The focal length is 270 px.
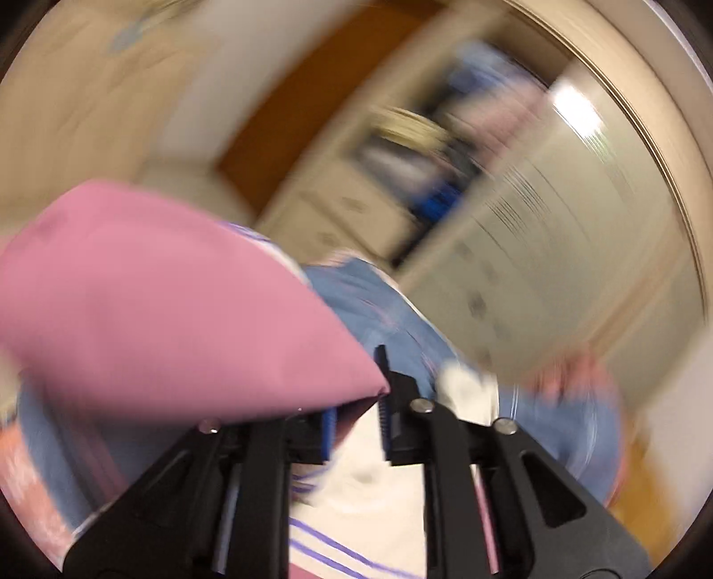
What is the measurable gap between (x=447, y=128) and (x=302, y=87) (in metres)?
1.046

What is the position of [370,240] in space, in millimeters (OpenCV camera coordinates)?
(52, -183, 1128)

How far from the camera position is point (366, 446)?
28.3cm

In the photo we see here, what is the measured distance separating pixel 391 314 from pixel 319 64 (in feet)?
5.528

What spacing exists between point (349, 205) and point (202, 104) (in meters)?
1.186

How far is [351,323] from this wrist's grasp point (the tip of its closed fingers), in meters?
0.435

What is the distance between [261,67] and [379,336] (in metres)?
1.794

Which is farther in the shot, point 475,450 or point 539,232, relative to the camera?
point 539,232

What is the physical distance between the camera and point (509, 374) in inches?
41.67

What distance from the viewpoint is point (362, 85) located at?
52.20 inches

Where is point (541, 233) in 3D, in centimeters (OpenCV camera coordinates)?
(72.3, -20.0, 89.3)

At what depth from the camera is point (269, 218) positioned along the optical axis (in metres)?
1.137

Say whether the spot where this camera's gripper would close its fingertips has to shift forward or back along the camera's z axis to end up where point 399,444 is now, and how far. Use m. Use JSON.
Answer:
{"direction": "back", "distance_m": 0.067}

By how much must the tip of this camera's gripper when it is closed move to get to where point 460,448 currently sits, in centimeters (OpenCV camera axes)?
(2.5, 0.5, -7.6)

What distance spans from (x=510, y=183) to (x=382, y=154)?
53.3cm

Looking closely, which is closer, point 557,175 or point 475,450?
point 475,450

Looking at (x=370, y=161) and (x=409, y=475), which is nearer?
(x=409, y=475)

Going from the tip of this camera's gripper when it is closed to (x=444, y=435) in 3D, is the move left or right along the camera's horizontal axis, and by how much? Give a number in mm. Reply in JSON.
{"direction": "right", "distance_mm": 22}

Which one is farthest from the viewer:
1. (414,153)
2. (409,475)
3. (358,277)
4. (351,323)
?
(414,153)

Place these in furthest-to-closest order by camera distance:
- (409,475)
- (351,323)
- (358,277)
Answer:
(358,277), (351,323), (409,475)

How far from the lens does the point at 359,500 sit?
22.7cm

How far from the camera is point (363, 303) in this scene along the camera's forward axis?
675 mm

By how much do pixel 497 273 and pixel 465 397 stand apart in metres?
0.642

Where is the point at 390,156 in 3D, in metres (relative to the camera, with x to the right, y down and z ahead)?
(0.135, -0.527, 1.046)

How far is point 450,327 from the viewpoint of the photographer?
107.2cm

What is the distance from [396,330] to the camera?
2.155ft

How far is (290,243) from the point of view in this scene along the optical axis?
1226 millimetres
